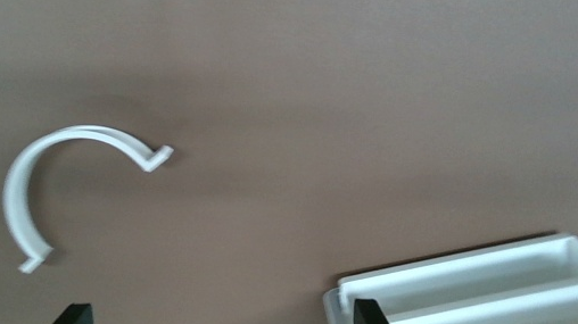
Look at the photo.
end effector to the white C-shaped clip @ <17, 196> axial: 10.8 inches
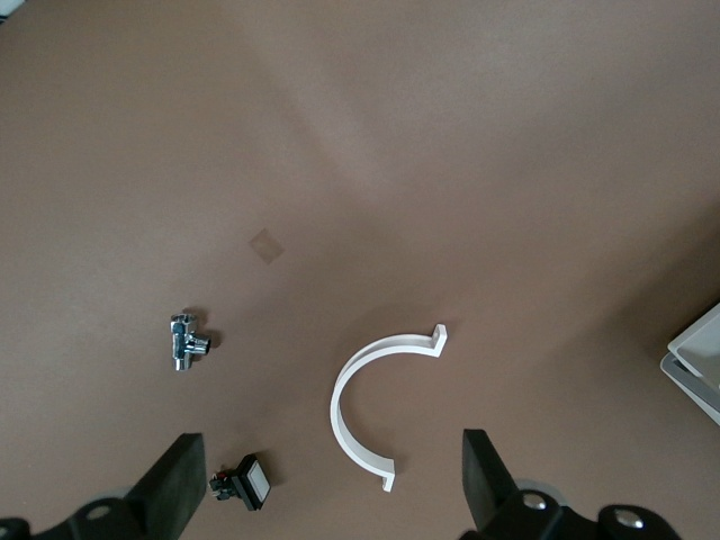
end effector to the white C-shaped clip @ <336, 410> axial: 11.2 inches
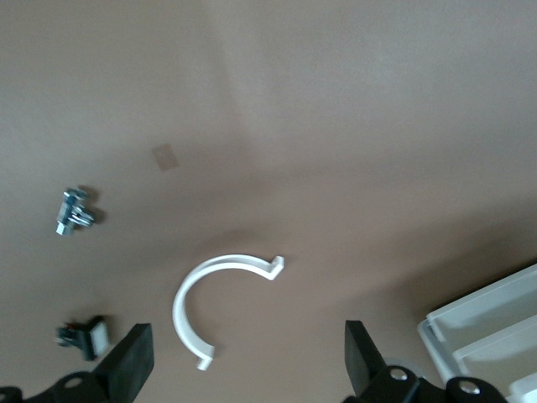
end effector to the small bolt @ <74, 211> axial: 8.9 inches
